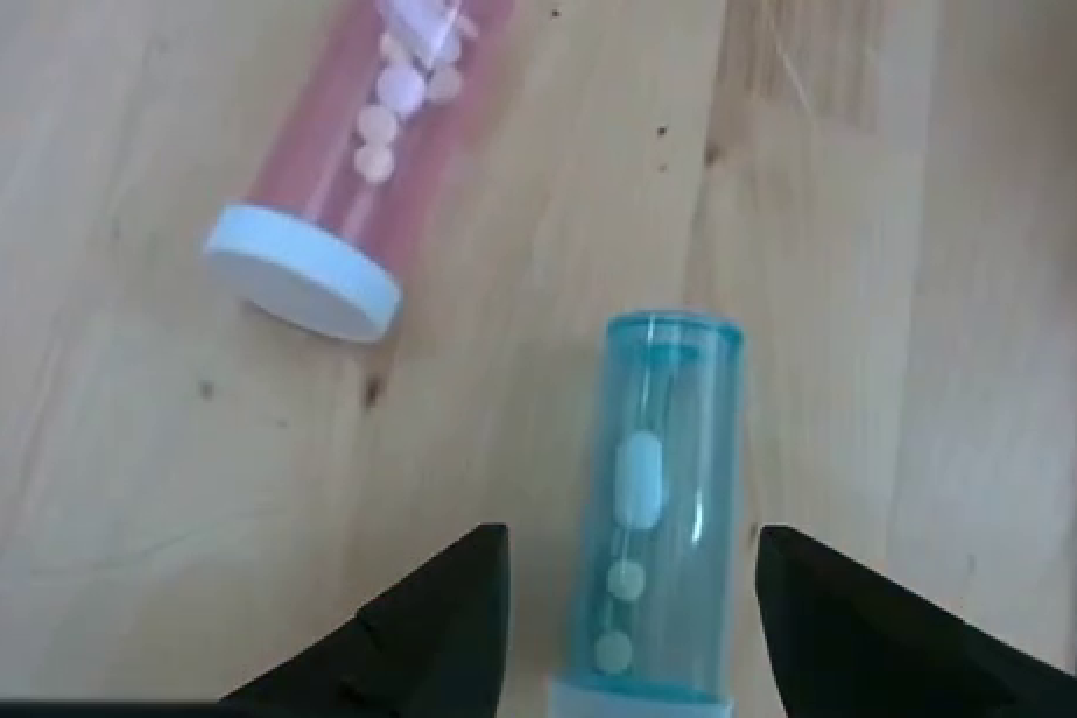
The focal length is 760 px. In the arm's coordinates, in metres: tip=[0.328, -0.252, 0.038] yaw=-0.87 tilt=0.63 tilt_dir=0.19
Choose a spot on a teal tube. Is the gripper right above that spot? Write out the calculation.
Teal tube: at (649, 525)
Spot straight below the gripper: (589, 560)
Offset right in the picture: about 0.003 m
Offset up in the picture: about 0.005 m
Picture right, in the arm's axes = (cos(yaw), sin(yaw)) = (cos(-0.87), sin(-0.87)) = (0.645, -0.764)
Picture up, in the arm's axes = (-sin(yaw), cos(yaw)) = (0.764, 0.645)
Move = offset right * picture right + offset up * picture up = 0.003 * (0.645, -0.764) + 0.005 * (0.764, 0.645) = (0.006, 0.001) m
Target = tip + move = (0.328, -0.252) + (0.006, 0.001) = (0.334, -0.251) m
Distance to move = sqrt(0.006^2 + 0.001^2) = 0.006 m
Lined up (within 0.02 m)? 0.006 < 0.02, so yes
